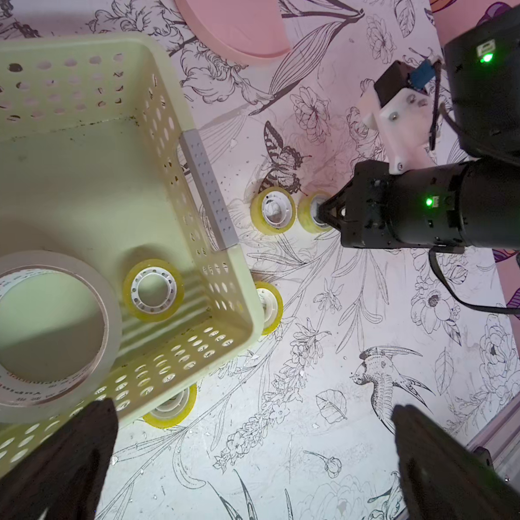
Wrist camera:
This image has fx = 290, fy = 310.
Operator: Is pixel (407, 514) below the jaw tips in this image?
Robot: Yes.
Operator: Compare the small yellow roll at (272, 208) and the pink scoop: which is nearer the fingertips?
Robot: The small yellow roll.
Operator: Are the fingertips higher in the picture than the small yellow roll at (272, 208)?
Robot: No.
